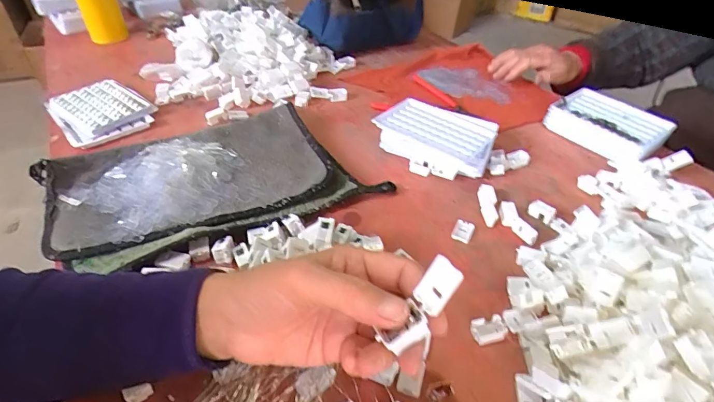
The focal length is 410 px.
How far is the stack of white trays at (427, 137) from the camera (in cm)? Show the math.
Opposite edges: (372, 118), (490, 154)
Physical size ≈ 15.8 cm
Size in pixels = √((490 − 372)² + (154 − 118)²) = 123 px
Depth = focal length × physical size / size in pixels = 410 × 15.8 / 123 = 52.7 cm
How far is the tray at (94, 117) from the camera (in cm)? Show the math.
Opposite edges: (59, 128), (146, 98)
Physical size ≈ 12.3 cm
Size in pixels = √((146 − 59)² + (128 − 98)²) = 92 px
Depth = focal length × physical size / size in pixels = 410 × 12.3 / 92 = 54.8 cm
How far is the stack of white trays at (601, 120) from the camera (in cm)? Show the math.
Opposite edges: (551, 104), (659, 148)
Physical size ≈ 16.3 cm
Size in pixels = √((659 − 551)² + (148 − 104)²) = 117 px
Depth = focal length × physical size / size in pixels = 410 × 16.3 / 117 = 57.1 cm
